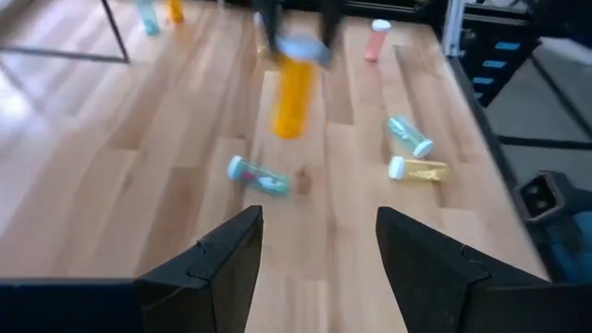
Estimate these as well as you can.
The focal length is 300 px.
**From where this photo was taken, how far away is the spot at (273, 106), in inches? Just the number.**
16.3

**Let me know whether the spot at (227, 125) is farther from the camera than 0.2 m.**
Yep

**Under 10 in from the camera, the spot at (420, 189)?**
Nope

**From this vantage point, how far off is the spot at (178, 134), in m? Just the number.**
0.369

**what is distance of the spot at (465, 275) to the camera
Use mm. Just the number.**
61

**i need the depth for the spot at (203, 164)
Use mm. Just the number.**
346

